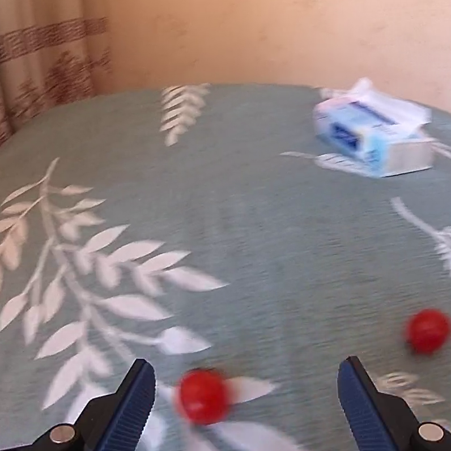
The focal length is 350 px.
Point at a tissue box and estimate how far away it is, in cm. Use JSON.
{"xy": [386, 146], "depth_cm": 31.7}
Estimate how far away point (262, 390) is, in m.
0.18
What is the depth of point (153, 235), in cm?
26.1
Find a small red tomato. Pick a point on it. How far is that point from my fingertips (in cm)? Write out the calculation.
Where the fingertips would meet: pixel (245, 365), depth ~ 13.1 cm
Small red tomato: pixel (204, 401), depth ~ 15.2 cm
Forward = object depth - fingertip depth = 15.2 - 13.1 = 2.1 cm
Right of the fingertips ~ -1.9 cm
Down from the fingertips ~ 2.4 cm
Total distance = sqrt(forward**2 + right**2 + down**2) = sqrt(2.1**2 + (-1.9)**2 + 2.4**2) = 3.7 cm
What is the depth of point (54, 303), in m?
0.21
